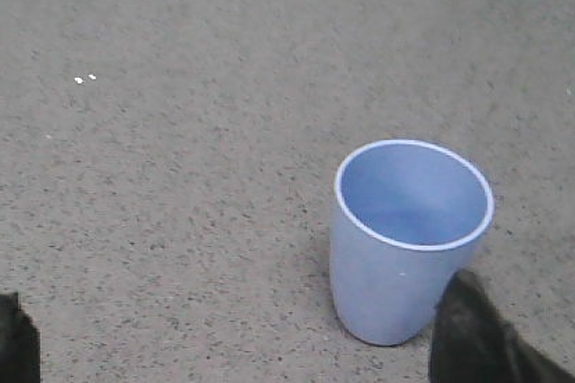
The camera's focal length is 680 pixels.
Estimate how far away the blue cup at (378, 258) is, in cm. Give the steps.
Physical span ≈ 11.4 cm
Opposite edges: (343, 322), (441, 147)
Span in the image = √((441 − 343)² + (322 − 147)²) = 201 px
Distance from the camera = focal length × physical span / span in the image = 680 × 11.4 / 201 = 38.6 cm
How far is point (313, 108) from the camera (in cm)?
55.9
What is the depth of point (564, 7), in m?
0.684
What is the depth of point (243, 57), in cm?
61.0
